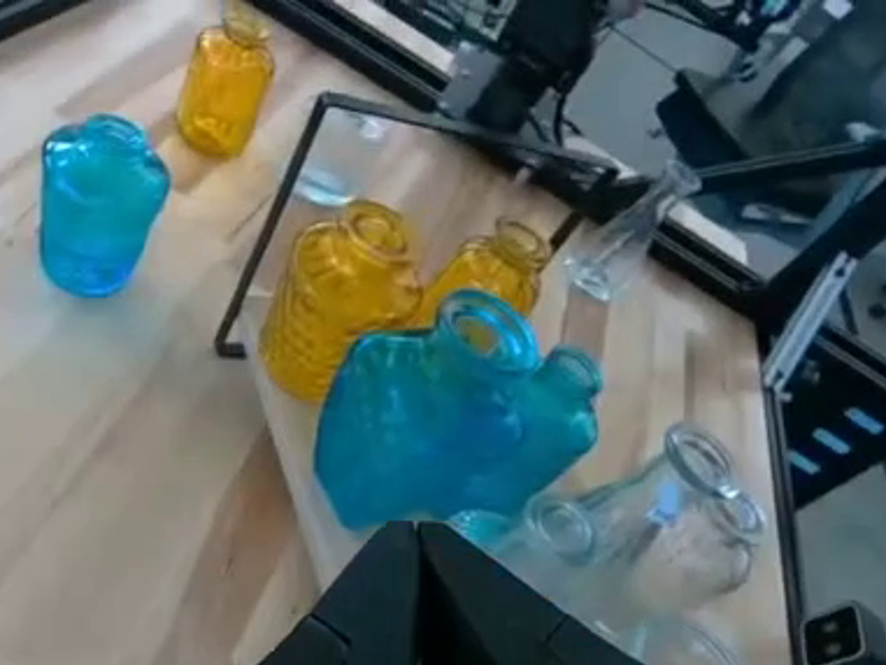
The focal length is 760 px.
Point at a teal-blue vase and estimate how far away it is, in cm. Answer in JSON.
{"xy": [459, 419], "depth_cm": 31.5}
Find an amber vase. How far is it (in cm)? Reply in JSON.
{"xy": [345, 294], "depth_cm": 36.8}
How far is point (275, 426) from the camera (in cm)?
40.9
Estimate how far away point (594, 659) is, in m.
0.066
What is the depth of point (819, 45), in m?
2.528
